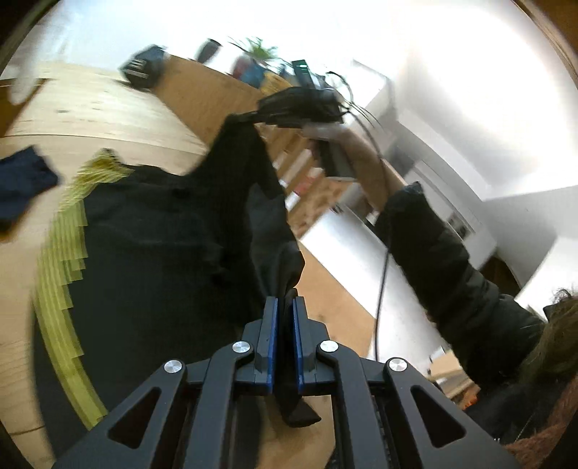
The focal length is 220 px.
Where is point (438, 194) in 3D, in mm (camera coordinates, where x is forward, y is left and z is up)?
(4000, -3394, 1108)

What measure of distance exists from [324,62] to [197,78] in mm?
2341

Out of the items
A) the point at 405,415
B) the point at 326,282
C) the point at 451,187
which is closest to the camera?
the point at 405,415

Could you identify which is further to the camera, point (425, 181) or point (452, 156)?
point (425, 181)

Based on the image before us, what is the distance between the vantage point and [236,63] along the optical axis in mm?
745

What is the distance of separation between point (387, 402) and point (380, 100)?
3670 millimetres

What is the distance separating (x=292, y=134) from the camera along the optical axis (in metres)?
0.617

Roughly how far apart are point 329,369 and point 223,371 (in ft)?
0.121

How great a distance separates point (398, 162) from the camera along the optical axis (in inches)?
170.26

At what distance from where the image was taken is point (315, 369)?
0.070 meters

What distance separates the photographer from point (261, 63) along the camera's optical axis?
0.731 meters

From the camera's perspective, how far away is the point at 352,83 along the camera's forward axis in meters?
2.503

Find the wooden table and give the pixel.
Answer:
(90,112)

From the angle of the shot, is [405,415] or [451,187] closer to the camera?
[405,415]

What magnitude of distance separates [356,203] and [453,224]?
2.430 metres

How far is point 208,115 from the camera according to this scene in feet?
2.532

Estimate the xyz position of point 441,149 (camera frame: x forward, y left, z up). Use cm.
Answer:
(302.1, -280.8, 171.7)

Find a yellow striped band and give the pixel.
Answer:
(61, 260)

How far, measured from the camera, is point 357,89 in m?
2.489
